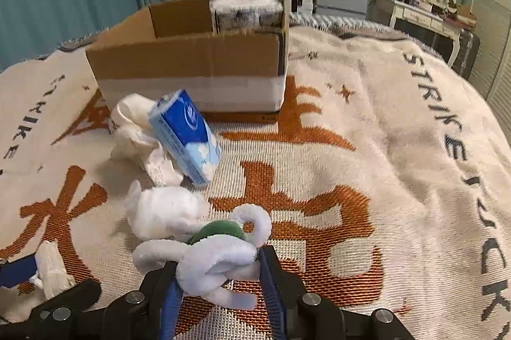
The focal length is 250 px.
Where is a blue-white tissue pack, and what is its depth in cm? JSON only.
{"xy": [177, 122], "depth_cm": 17.7}
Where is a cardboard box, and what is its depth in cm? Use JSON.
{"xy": [166, 49], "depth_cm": 20.4}
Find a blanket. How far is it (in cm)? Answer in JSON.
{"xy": [386, 176], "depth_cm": 21.0}
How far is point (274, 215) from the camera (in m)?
0.191
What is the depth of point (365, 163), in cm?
22.1
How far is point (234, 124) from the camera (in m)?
0.274
